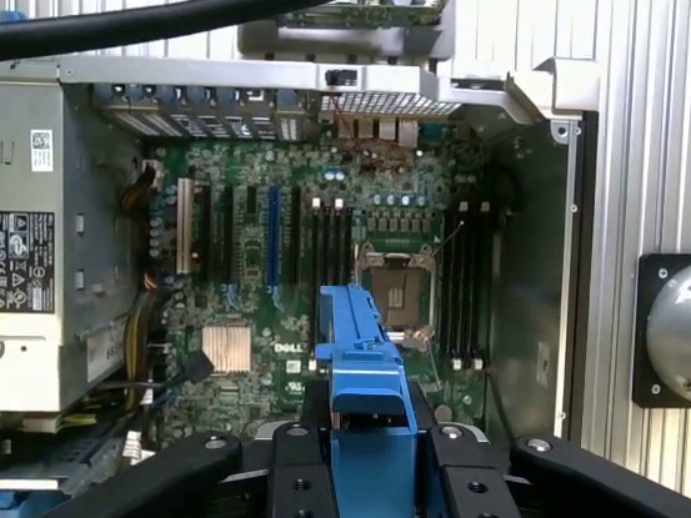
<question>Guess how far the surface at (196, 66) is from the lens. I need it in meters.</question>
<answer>Depth: 0.298 m.</answer>
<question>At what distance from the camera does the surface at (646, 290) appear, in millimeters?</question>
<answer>Estimated at 514 mm.</answer>
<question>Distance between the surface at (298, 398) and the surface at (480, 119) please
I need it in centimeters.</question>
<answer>Estimated: 29.8 cm.</answer>
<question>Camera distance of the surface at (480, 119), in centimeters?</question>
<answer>38.6 cm or so.</answer>
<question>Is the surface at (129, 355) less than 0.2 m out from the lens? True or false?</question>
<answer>false</answer>
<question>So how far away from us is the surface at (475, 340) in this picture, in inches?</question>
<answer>Somewhere near 18.9 in.</answer>
